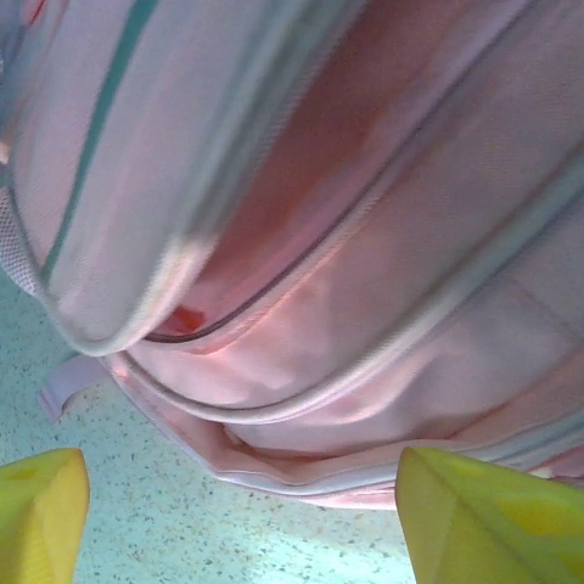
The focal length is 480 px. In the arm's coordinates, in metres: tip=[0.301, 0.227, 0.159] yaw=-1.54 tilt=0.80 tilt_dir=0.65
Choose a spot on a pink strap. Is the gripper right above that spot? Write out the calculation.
Pink strap: at (82, 371)
Spot straight below the gripper: (360, 433)
Error right in the image ≈ -0.214 m
Error up in the image ≈ 0.024 m
Image right, in the arm's axes = (cos(yaw), sin(yaw)) = (cos(-1.54), sin(-1.54)) = (0.031, -1.000)
Image up, in the arm's axes = (-sin(yaw), cos(yaw)) = (1.000, 0.031)
Move = error right × image right + error up × image up = -0.214 × (0.031, -1.000) + 0.024 × (1.000, 0.031) = (0.017, 0.215) m
New position = tip + move = (0.301, 0.227) + (0.017, 0.215) = (0.318, 0.442) m
Length of the move = √(0.017² + 0.215²) = 0.216 m
Lined up (within 0.02 m)? 0.216 ≥ 0.02, so no
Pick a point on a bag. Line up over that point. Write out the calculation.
Bag: at (323, 224)
Spot straight below the gripper: (360, 433)
Error right in the image ≈ 0.004 m
Error up in the image ≈ 0.061 m
Image right, in the arm's axes = (cos(yaw), sin(yaw)) = (cos(-1.54), sin(-1.54)) = (0.031, -1.000)
Image up, in the arm's axes = (-sin(yaw), cos(yaw)) = (1.000, 0.031)
Move = error right × image right + error up × image up = 0.004 × (0.031, -1.000) + 0.061 × (1.000, 0.031) = (0.061, -0.002) m
New position = tip + move = (0.301, 0.227) + (0.061, -0.002) = (0.362, 0.225) m
Length of the move = √(0.061² + (-0.002)²) = 0.061 m
Already lined up (within 0.02 m)? 0.061 ≥ 0.02, so no
